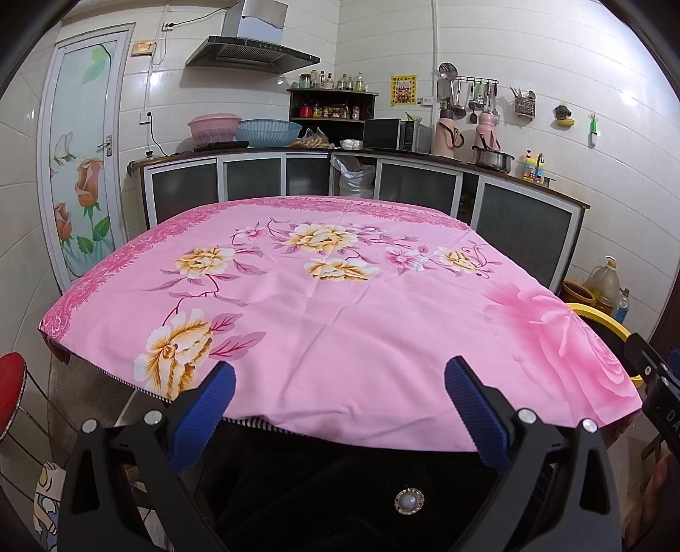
In this picture, how far from the camera is point [179, 357] in millimetres? Return JSON.
Answer: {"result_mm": 190}
In this picture, how far from the camera is point [185, 346] in millimetres? Return JSON.
Answer: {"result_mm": 199}
In this picture, how far from the camera is point [221, 143] in millimetres? Return JSON.
Answer: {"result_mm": 1283}
